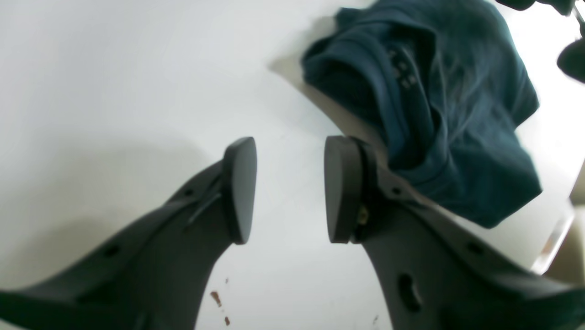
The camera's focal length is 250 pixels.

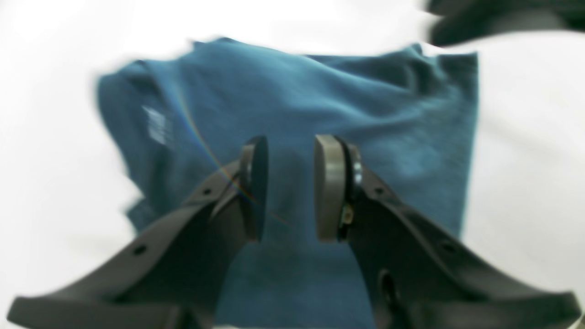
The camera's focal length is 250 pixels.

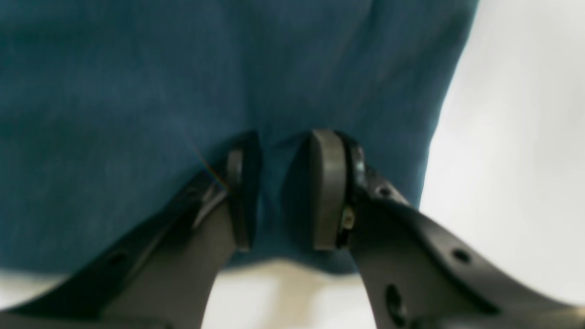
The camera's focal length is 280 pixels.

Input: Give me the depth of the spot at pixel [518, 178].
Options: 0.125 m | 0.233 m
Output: 0.125 m
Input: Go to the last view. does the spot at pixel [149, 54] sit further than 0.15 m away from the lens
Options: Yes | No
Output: No
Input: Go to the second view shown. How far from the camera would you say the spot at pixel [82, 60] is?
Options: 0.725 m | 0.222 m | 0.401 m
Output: 0.222 m
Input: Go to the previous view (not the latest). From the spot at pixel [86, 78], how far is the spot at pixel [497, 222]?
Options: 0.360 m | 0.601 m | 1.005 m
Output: 0.360 m
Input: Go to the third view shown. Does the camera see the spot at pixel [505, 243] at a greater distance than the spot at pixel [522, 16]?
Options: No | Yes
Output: Yes
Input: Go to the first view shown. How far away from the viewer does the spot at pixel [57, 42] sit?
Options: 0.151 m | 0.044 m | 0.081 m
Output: 0.151 m
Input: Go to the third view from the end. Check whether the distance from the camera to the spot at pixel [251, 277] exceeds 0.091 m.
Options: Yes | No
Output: Yes
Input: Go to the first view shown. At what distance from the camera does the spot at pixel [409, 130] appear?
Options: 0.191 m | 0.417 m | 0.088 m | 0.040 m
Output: 0.191 m
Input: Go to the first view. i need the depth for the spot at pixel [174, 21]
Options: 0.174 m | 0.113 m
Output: 0.174 m
